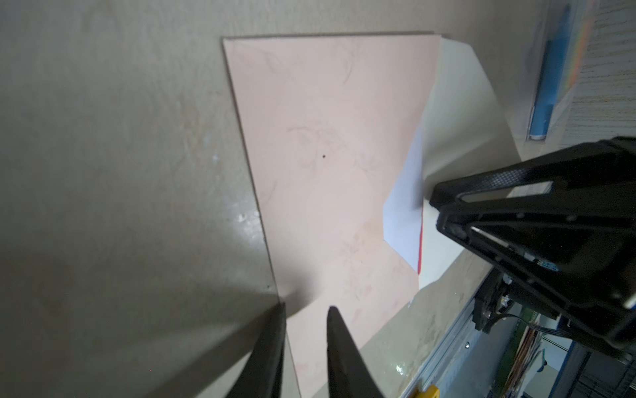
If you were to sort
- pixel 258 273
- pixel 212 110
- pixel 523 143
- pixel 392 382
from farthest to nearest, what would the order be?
pixel 523 143 > pixel 392 382 > pixel 258 273 > pixel 212 110

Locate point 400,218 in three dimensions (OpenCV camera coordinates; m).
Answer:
(0.058, 0.015, 0.134)

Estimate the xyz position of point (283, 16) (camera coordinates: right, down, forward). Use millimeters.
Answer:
(-7, -50, 68)

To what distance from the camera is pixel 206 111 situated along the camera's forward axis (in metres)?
0.063

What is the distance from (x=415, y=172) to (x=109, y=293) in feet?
0.465

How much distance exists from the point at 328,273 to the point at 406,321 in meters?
0.120

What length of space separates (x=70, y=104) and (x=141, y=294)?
0.159 ft

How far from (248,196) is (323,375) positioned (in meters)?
0.116

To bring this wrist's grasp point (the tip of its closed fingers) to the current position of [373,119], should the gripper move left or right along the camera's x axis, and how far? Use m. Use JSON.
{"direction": "right", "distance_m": 0.032}

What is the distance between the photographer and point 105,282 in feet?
0.193

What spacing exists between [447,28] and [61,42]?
15.5cm

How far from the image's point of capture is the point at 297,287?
0.099 meters

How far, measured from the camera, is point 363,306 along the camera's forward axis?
0.136m

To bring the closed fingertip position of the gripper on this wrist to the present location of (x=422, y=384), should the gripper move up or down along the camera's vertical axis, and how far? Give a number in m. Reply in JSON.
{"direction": "down", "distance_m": 0.148}

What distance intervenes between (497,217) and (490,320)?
30.0 cm

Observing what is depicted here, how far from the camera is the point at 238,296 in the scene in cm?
8.4

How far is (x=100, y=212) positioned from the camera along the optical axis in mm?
55

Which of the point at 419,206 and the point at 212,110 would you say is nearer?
the point at 212,110

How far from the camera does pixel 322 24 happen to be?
0.250 ft

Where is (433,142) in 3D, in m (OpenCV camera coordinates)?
(0.078, -0.028, 0.135)

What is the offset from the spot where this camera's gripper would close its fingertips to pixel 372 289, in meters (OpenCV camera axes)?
(0.042, 0.005, 0.043)

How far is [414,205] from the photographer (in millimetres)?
140

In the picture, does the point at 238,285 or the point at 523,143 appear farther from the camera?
the point at 523,143

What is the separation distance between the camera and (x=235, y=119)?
0.068 metres

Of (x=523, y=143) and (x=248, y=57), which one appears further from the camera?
(x=523, y=143)

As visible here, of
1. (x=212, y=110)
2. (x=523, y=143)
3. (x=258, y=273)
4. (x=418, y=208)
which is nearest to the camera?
(x=212, y=110)

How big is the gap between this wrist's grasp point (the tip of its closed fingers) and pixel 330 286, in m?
0.024
